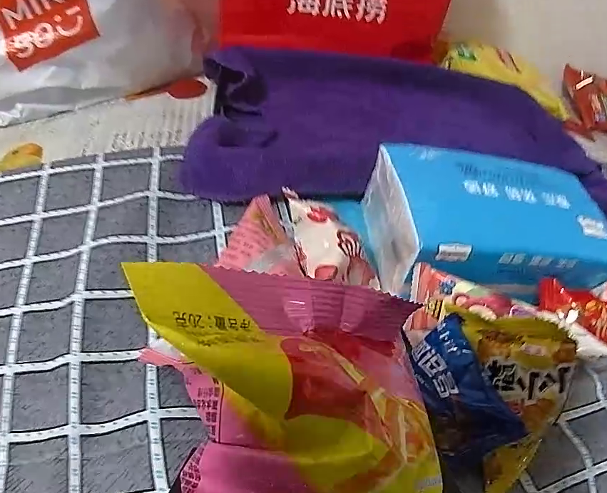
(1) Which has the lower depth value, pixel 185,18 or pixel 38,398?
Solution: Pixel 38,398.
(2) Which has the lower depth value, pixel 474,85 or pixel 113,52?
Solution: Pixel 113,52.
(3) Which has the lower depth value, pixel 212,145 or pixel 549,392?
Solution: Pixel 549,392.
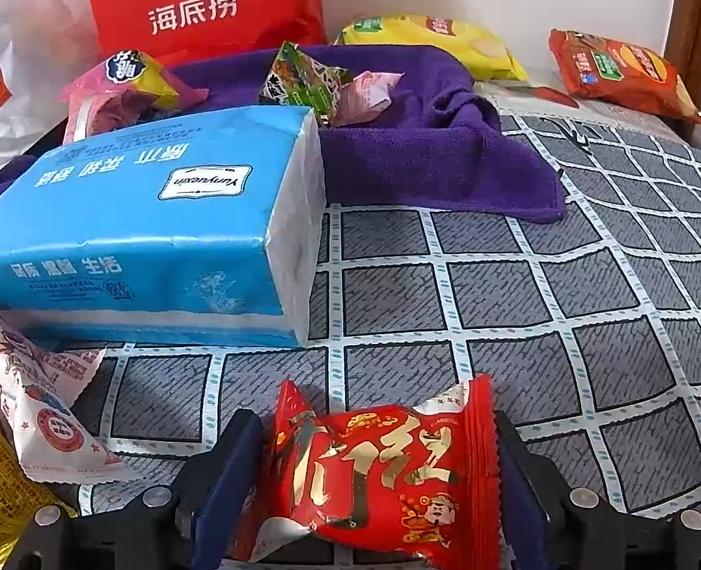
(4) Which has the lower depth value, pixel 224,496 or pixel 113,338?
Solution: Pixel 224,496.
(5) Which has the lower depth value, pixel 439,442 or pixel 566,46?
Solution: Pixel 439,442.
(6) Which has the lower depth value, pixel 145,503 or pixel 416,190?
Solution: Pixel 145,503.
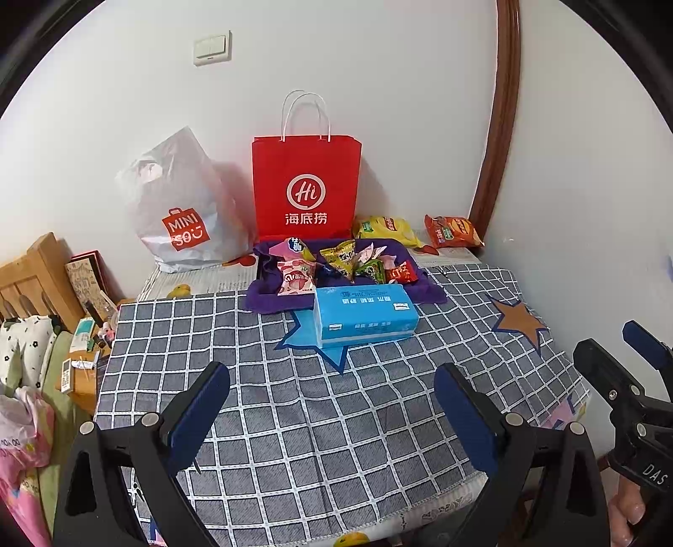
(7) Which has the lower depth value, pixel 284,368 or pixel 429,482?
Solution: Pixel 429,482.
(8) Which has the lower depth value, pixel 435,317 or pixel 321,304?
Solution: Pixel 321,304.
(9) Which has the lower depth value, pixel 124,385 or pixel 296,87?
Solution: Pixel 124,385.
